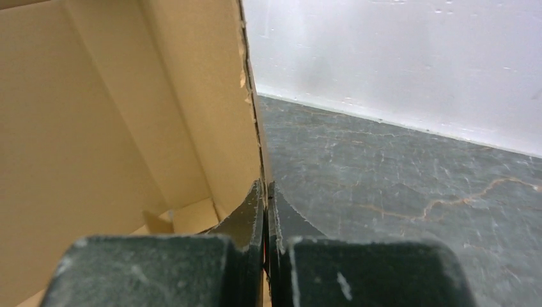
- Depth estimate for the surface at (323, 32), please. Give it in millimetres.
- About 455 millimetres
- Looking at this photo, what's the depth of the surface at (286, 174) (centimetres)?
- About 41.4 centimetres
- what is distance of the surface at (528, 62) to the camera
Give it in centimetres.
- About 35.1 centimetres
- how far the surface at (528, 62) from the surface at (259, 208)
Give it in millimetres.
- About 439 millimetres
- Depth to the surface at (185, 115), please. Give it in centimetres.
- About 27.6 centimetres
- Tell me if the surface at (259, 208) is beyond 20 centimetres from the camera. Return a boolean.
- False
